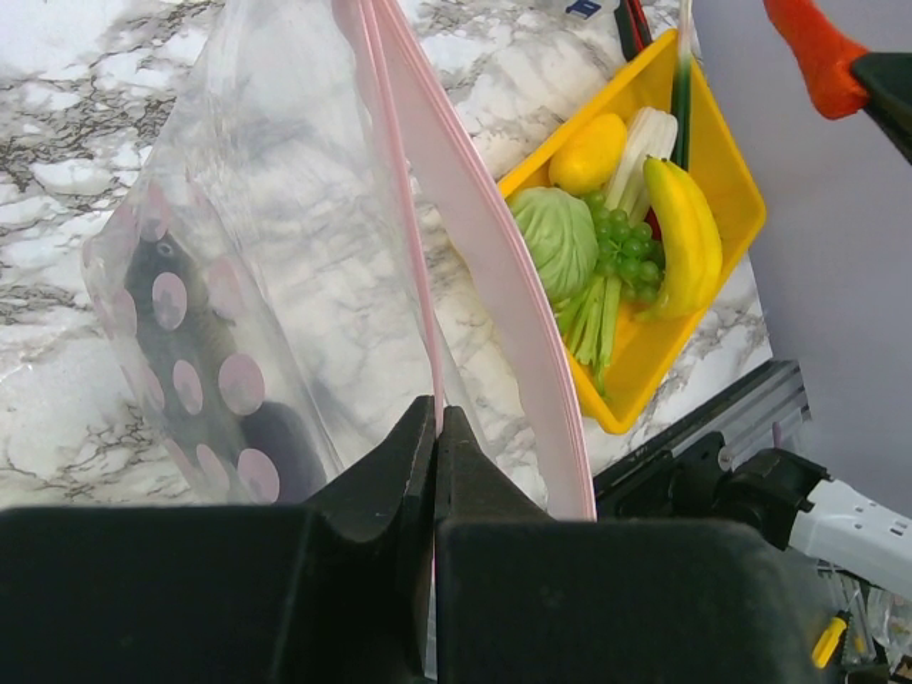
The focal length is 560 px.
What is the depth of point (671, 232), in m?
0.511
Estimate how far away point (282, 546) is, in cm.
3.4
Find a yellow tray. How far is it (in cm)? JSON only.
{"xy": [647, 348], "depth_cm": 57.6}
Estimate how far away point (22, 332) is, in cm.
32.4
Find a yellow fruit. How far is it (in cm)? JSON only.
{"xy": [580, 167], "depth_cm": 50.1}
